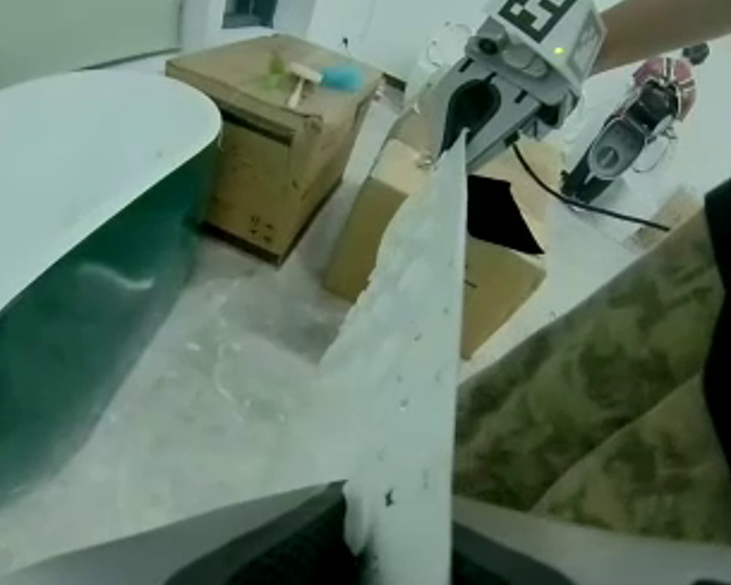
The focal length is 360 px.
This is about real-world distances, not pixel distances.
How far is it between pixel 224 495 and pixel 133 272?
1.780ft

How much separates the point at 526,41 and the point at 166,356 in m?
1.022

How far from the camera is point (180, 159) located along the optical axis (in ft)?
2.025

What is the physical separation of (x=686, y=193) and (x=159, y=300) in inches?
181.84

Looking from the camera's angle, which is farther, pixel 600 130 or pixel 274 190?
pixel 600 130

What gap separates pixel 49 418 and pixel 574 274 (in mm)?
2611

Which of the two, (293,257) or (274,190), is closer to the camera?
(274,190)

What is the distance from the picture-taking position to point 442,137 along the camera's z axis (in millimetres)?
323

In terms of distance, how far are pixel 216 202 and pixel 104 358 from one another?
64.8cm

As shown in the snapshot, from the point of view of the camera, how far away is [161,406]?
821mm

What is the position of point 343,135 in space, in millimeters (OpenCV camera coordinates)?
(-74, -551, 1208)

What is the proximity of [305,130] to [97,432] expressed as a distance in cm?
91.8

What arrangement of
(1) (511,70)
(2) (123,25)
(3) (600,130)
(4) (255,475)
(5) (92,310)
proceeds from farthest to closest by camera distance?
1. (3) (600,130)
2. (2) (123,25)
3. (4) (255,475)
4. (5) (92,310)
5. (1) (511,70)

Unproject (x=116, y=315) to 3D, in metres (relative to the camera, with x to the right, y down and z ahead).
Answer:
(-0.490, 0.044, 0.627)

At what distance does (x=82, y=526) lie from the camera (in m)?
0.572

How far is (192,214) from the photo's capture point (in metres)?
0.823

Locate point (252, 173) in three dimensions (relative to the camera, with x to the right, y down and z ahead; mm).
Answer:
(-332, -353, 1016)

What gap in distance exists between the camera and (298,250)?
4.533 ft

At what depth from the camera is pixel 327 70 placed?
115.1 centimetres

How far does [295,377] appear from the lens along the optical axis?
1.026 m

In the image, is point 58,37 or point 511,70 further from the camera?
point 58,37

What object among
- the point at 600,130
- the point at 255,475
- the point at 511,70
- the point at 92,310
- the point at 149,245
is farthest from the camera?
the point at 600,130

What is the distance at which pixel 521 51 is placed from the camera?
27.3 centimetres
